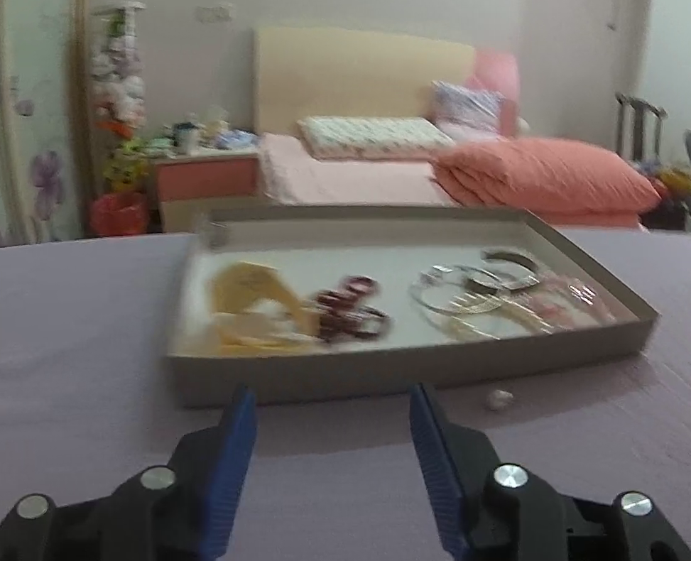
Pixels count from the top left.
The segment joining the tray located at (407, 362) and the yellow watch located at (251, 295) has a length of 112 millimeters.
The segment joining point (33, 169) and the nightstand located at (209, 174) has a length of 766 millimeters.
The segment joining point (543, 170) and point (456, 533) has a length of 1335 millimeters.
